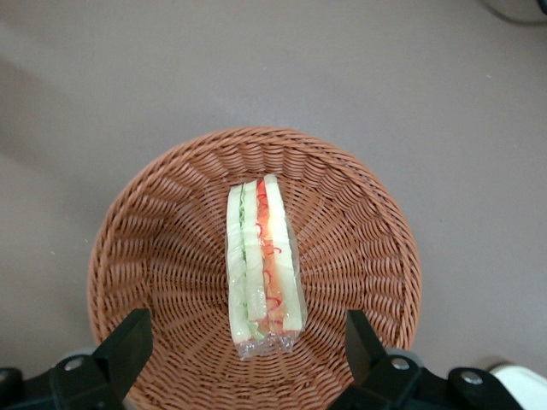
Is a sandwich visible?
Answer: Yes
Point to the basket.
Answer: (162, 222)
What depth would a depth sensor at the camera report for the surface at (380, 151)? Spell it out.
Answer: Three hundred forty-five millimetres
